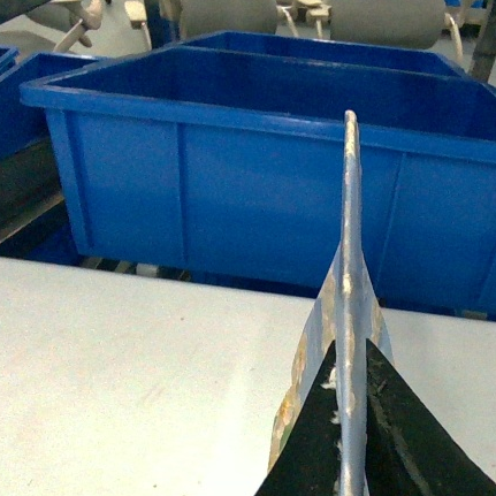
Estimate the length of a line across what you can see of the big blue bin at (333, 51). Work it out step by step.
Physical span ≈ 48.2 cm
Endpoints: (202, 36), (458, 66)
Span in pixels = √((458 - 202)² + (66 - 36)²) = 258 px
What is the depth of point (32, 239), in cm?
56.4
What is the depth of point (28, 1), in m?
0.595
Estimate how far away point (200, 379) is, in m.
0.322
